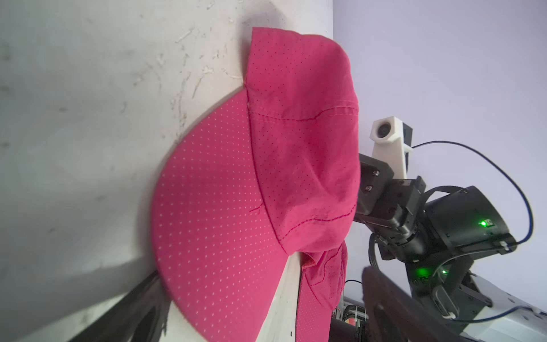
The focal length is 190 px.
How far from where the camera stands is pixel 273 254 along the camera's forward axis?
151mm

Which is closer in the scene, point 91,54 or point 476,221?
point 91,54

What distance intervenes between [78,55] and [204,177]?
0.066m

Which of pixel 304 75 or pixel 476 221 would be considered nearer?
pixel 304 75

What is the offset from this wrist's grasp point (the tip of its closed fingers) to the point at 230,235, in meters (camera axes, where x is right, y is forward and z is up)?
(-0.024, 0.022, 0.012)

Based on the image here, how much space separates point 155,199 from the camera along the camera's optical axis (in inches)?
3.52

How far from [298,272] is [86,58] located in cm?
29.3

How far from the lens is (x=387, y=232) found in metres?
0.230

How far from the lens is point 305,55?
0.468 ft

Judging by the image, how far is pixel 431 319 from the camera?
63mm

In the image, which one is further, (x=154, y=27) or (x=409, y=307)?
(x=154, y=27)

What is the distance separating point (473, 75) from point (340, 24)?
0.324 meters

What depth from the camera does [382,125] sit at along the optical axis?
0.277m

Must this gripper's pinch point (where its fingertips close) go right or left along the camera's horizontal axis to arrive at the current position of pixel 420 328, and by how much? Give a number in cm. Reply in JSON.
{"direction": "right", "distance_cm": 4.9}

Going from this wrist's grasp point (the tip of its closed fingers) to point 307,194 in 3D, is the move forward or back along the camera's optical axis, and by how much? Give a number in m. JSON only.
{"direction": "forward", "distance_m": 0.046}

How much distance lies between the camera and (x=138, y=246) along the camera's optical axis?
3.35 inches

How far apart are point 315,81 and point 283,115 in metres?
0.033

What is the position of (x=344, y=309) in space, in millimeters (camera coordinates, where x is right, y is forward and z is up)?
(266, 682, -471)

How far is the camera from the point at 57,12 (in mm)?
62

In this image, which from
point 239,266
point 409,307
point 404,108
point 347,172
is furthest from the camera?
point 404,108

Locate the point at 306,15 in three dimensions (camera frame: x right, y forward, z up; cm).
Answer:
(5.5, 28.1, 21.0)

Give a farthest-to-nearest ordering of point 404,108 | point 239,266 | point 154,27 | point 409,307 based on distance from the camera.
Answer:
1. point 404,108
2. point 239,266
3. point 154,27
4. point 409,307

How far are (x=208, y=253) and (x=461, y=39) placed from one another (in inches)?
24.68

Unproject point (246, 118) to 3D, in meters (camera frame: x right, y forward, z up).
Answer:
(-0.017, 0.141, 0.035)

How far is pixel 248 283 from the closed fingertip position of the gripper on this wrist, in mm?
41

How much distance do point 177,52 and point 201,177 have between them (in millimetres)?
62

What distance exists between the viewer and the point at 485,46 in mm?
401
